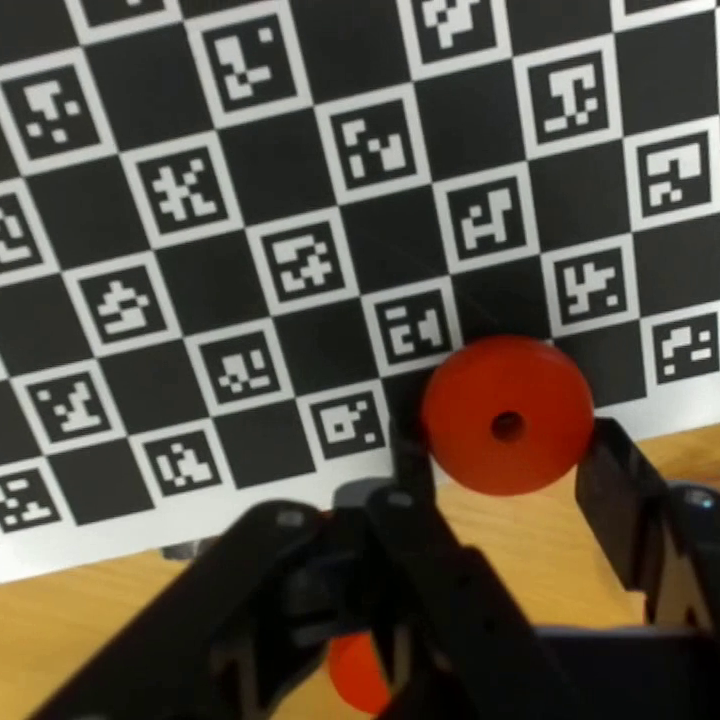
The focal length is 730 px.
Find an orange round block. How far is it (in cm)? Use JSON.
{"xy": [505, 396], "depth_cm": 15.4}
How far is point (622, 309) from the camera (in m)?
0.16
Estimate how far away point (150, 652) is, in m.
0.09
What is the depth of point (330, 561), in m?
0.12
